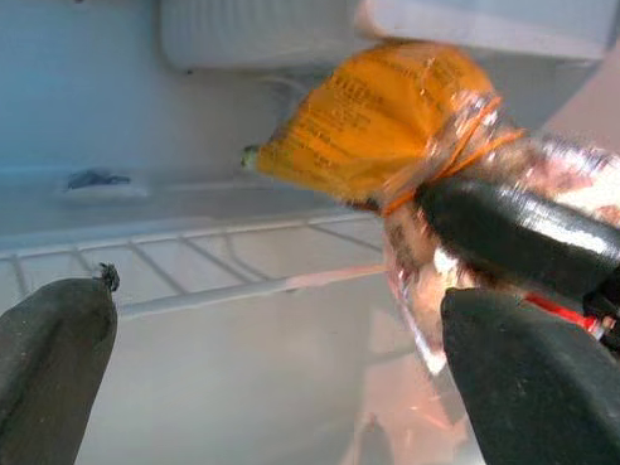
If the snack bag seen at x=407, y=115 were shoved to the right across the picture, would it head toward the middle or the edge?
the edge
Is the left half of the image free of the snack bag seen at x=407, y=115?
yes
